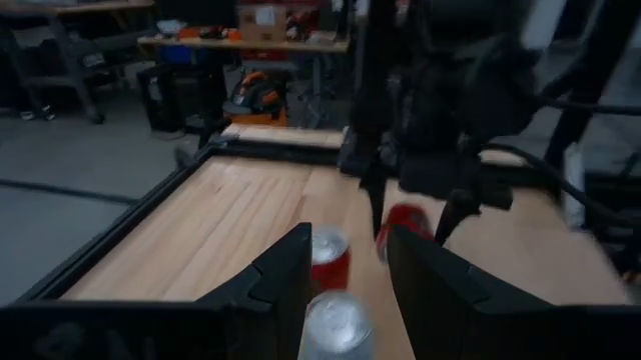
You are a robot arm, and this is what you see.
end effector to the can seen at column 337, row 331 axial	10.1 cm.
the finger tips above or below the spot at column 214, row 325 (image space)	Above.
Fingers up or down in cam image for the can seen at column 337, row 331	Down.
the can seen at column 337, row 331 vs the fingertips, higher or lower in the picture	Lower.
